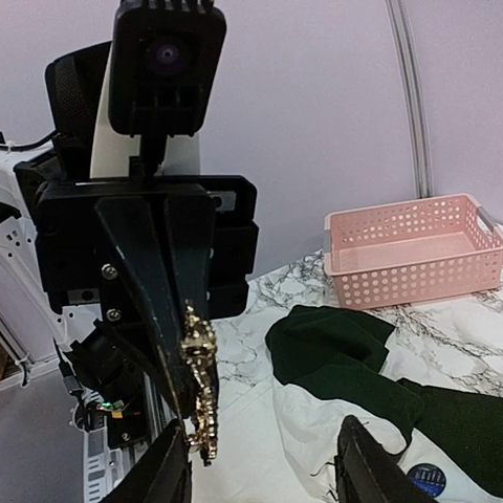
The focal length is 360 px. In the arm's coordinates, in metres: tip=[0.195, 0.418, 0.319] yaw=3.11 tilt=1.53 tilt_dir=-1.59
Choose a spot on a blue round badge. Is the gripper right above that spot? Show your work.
Blue round badge: pixel (425, 476)
Going straight down, the gripper lands at: (262, 434)
Offset right in the image ≈ 0.095 m
Offset up in the image ≈ 0.089 m (measured in the arm's xy plane; from this camera angle, the point appears below the landing spot)
Image right, in the arm's axes = (cos(yaw), sin(yaw)) = (cos(3.11), sin(3.11)) = (-1.000, 0.032)
Image up, in the arm's axes = (-sin(yaw), cos(yaw)) = (-0.032, -1.000)
Move = offset right · image right + offset up · image up = 0.095 · (-1.000, 0.032) + 0.089 · (-0.032, -1.000) = (-0.098, -0.086) m
New position = tip + move = (0.195, 0.418) + (-0.098, -0.086) = (0.097, 0.332) m
Distance to move = √((-0.098)² + (-0.086)²) = 0.130 m
Lined up (within 0.02 m)? 0.130 ≥ 0.02, so no
